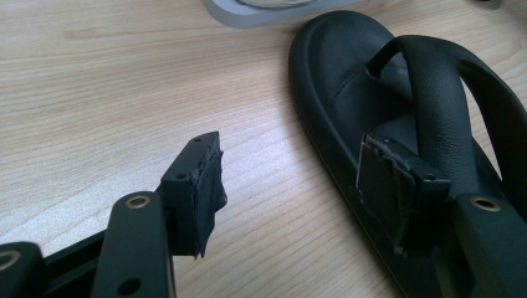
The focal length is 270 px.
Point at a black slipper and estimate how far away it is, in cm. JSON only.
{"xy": [378, 87], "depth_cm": 19.0}
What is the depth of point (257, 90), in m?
0.179
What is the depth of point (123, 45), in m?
0.164
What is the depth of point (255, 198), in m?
0.150
